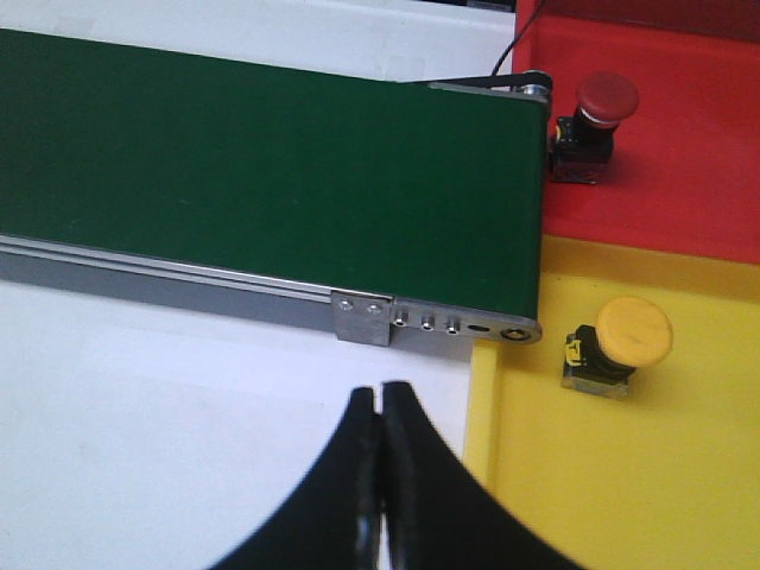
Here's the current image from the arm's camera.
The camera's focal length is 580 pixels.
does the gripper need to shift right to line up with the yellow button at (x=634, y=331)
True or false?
True
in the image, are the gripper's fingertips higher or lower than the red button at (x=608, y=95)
Lower
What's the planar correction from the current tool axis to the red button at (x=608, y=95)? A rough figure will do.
Right 5 inches, up 2 inches
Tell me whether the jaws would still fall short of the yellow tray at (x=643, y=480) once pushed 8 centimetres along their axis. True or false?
True
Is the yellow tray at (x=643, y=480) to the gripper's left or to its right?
Right
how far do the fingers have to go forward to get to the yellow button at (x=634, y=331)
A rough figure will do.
Around 7 inches
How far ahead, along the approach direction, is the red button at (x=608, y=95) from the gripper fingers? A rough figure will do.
Around 11 inches
